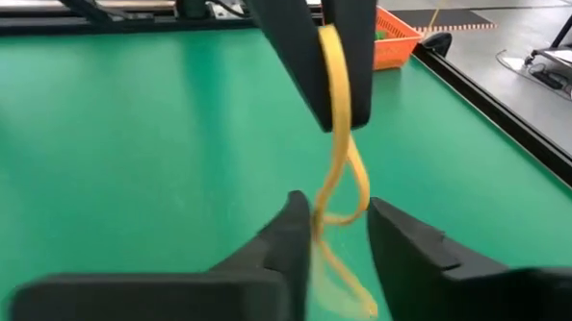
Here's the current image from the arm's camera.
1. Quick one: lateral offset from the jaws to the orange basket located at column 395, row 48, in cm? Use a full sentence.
The left/right displacement of the orange basket located at column 395, row 48 relative to the tool tip is 11.4 centimetres to the right.
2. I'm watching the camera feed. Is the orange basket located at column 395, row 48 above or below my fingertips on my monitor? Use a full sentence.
The orange basket located at column 395, row 48 appears above the fingertips in the photo.
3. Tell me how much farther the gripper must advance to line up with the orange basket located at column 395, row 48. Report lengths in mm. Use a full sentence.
Along where the gripper points, the separation between its tips and the orange basket located at column 395, row 48 is 401 millimetres.
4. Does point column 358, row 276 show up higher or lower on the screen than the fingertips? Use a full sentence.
In the picture, point column 358, row 276 appears lower than the fingertips.
